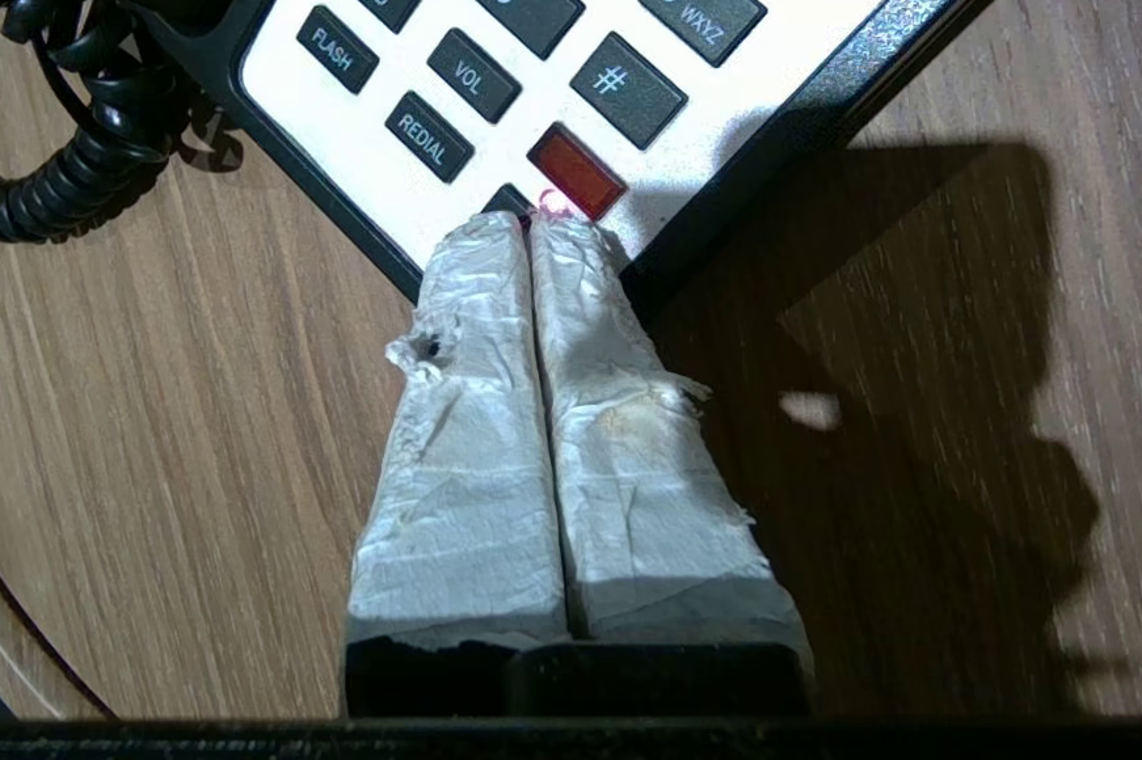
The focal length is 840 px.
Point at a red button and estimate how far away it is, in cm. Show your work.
Location: (567, 161)
Edges: (541, 139), (611, 206)
Apparent size = √((611 − 541)² + (206 − 139)²) = 97 px
True size ≈ 1.5 cm
Distance from the camera = focal length × true size / apparent size = 840 × 1.5 / 97 = 13.0 cm
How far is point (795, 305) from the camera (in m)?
0.150
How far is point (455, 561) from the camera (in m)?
0.073
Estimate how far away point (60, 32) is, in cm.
15.9
